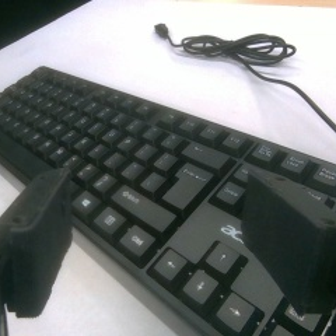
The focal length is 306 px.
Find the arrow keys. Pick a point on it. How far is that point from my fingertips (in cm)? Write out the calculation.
Where the fingertips would meet: at (153, 185), depth ≈ 11.2 cm
Arrow keys: at (198, 273), depth ≈ 15.5 cm
Forward = object depth - fingertip depth = 15.5 - 11.2 = 4.3 cm
Right of the fingertips ≈ 2.6 cm
Down from the fingertips ≈ 4.7 cm
Straight-line distance = √(forward² + right² + down²) = √(4.3² + 2.6² + 4.7²) = 6.9 cm
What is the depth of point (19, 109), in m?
0.317
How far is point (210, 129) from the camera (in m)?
0.225
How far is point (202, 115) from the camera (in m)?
0.276
